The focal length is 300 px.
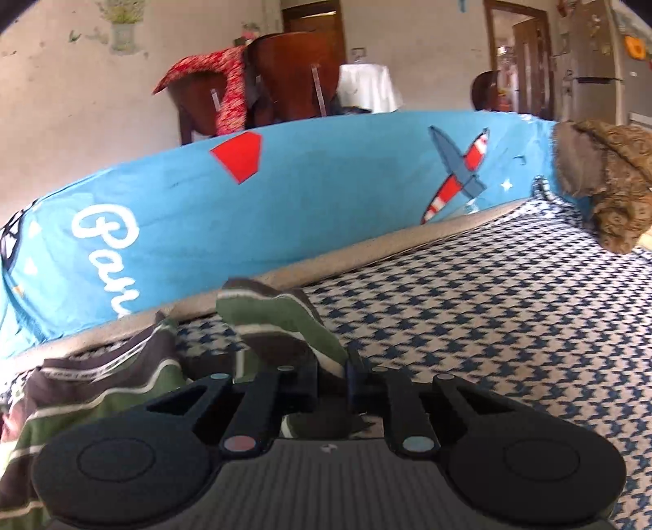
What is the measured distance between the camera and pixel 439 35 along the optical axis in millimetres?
2442

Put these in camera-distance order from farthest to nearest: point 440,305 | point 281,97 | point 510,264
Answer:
point 281,97
point 510,264
point 440,305

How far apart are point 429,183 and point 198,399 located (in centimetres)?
39.5

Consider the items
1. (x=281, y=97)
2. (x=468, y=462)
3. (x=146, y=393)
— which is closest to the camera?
(x=468, y=462)

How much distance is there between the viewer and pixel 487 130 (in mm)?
402

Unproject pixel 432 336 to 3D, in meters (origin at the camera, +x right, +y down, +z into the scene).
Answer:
(0.089, 0.047, 0.244)

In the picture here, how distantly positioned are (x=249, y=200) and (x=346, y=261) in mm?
129

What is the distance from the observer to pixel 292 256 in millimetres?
345

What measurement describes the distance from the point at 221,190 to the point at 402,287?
21.7 cm

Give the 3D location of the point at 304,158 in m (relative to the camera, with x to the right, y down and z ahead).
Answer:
(-0.027, -0.141, 0.326)

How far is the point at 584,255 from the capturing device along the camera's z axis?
0.306 m

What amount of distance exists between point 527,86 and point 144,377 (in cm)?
475.9

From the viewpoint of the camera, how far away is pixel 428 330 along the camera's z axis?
251 mm

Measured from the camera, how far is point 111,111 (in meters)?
0.844

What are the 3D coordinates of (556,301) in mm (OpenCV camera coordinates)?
(238, 21, 250)

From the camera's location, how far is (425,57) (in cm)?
262.6

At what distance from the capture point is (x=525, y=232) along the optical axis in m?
0.375

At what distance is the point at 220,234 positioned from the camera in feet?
1.026

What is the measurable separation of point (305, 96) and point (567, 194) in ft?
2.749

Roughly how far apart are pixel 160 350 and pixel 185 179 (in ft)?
0.590

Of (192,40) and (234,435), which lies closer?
(234,435)

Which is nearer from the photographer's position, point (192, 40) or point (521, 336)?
point (521, 336)
